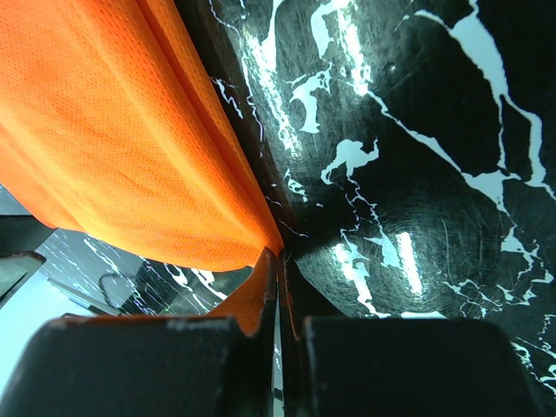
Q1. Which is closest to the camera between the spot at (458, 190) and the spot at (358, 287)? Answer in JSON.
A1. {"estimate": "spot at (458, 190)"}

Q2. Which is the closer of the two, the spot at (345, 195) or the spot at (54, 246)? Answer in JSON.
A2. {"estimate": "spot at (345, 195)"}

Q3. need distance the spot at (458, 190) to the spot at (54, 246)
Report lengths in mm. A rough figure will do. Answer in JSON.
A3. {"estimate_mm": 490}

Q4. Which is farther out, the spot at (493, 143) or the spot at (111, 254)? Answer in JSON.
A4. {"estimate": "spot at (111, 254)"}

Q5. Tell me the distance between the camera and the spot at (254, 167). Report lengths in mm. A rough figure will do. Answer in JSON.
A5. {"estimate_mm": 119}

